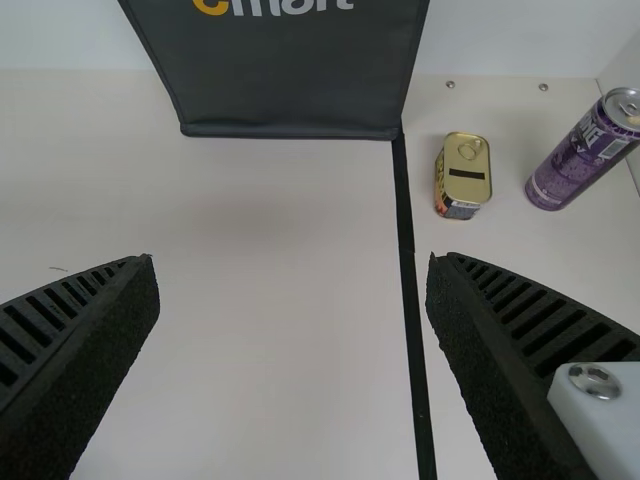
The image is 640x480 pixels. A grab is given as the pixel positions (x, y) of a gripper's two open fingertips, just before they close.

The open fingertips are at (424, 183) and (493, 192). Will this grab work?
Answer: Yes

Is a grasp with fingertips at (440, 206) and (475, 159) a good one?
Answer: No

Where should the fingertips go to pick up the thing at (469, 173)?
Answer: [[424, 180], [492, 180]]

